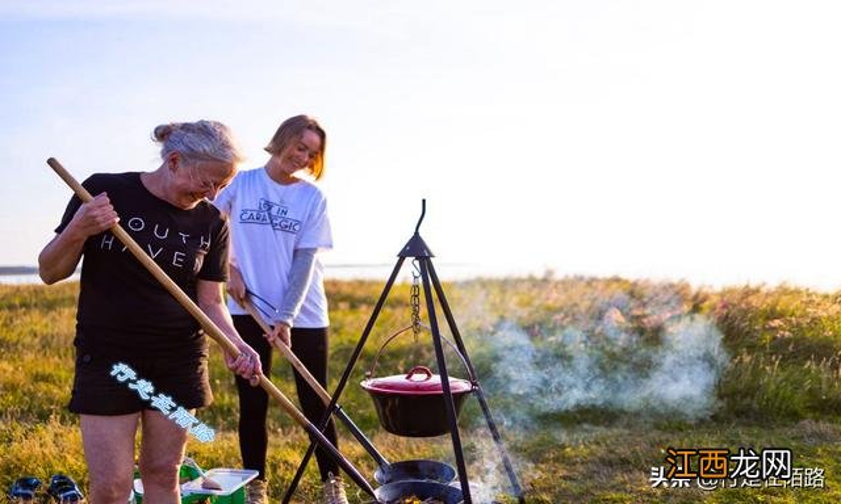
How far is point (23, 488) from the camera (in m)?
4.449
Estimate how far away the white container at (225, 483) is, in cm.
400.0
